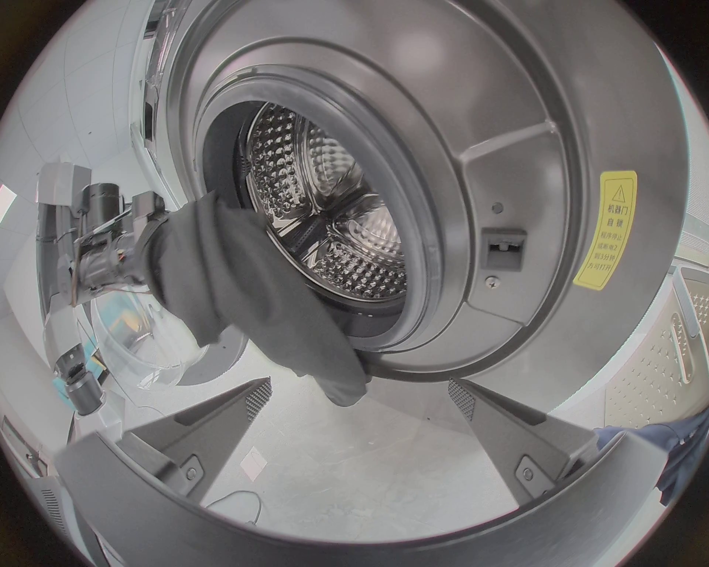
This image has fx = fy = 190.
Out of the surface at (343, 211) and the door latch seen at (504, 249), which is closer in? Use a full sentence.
Checking the surface at (343, 211) against the door latch seen at (504, 249), the one with less depth is the door latch seen at (504, 249).
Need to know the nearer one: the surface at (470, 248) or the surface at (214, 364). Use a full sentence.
Depth-wise, of the surface at (470, 248) and the surface at (214, 364), the nearer is the surface at (470, 248).
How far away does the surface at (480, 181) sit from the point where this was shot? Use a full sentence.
The distance from the camera to the surface at (480, 181) is 0.067 m.
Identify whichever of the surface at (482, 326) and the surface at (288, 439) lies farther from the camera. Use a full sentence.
Of the pair the surface at (482, 326) and the surface at (288, 439), the one farther out is the surface at (288, 439).
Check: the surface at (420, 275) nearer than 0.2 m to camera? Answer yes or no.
yes
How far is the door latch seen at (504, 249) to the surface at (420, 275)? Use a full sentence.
Measured in 3D, the distance from the door latch seen at (504, 249) to the surface at (420, 275) is 0.050 m.
